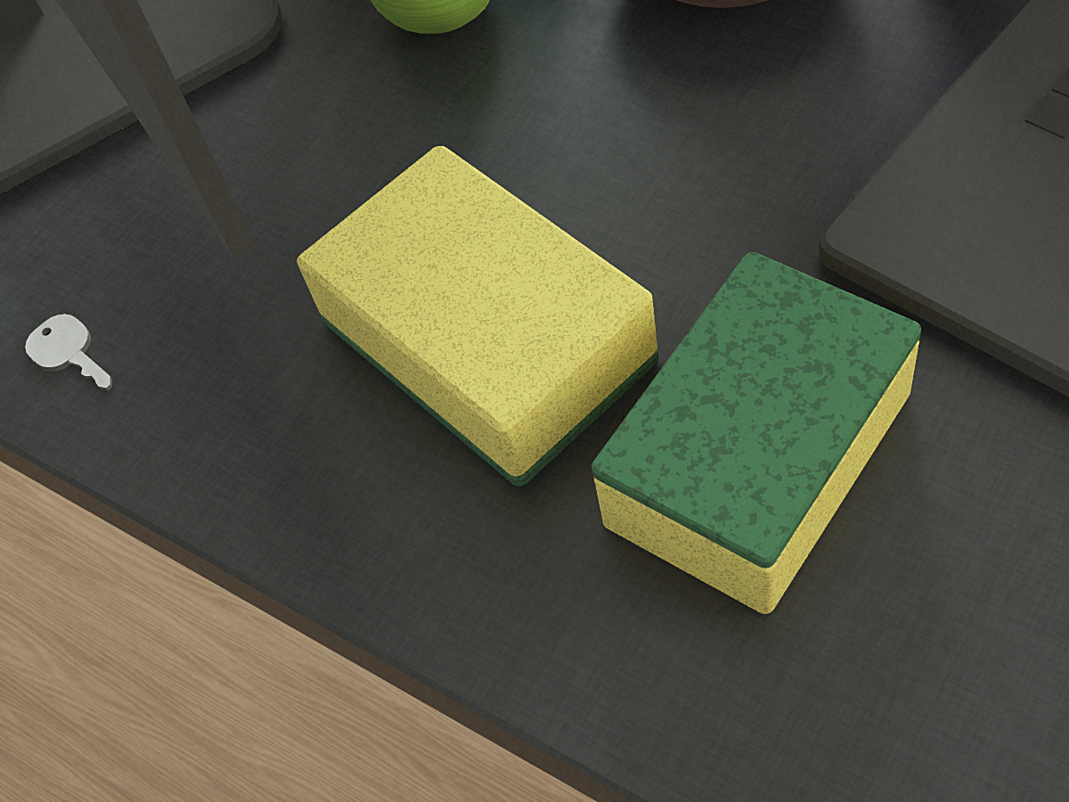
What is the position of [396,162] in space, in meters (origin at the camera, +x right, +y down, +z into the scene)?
(-0.056, -0.097, 0.564)

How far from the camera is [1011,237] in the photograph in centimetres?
48.8

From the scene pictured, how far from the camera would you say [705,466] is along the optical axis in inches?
16.66

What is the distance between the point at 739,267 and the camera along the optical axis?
46.2 cm

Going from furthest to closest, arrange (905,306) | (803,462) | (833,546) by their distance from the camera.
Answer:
(905,306) → (833,546) → (803,462)

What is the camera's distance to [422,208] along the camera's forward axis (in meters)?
0.50

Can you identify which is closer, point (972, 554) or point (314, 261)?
point (972, 554)

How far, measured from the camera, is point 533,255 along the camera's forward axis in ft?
1.57

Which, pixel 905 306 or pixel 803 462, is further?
pixel 905 306

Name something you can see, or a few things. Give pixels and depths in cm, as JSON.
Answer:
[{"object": "key", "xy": [65, 348], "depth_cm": 53.1}]

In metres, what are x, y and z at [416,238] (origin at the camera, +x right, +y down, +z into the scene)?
(-0.042, -0.058, 0.489)

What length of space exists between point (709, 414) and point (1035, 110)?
193 millimetres

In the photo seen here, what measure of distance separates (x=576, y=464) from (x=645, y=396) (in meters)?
0.05

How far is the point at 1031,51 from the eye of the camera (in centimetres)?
53.4

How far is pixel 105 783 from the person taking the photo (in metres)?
1.22

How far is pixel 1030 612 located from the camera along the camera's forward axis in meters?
0.43

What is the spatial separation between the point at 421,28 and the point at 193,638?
2.759 feet
